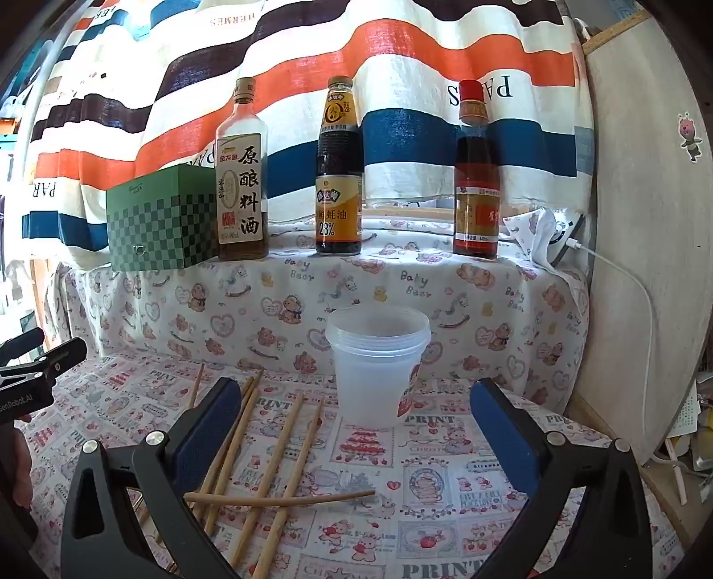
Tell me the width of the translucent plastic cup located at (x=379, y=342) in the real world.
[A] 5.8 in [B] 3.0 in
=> B
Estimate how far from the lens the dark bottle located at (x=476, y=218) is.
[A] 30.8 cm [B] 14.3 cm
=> A
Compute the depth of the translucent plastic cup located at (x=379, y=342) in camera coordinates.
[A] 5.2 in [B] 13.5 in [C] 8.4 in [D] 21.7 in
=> C
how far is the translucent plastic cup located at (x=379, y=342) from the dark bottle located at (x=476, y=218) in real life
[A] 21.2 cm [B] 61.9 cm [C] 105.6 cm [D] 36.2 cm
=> A
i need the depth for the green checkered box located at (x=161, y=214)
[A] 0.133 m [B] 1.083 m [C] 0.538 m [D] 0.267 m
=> D
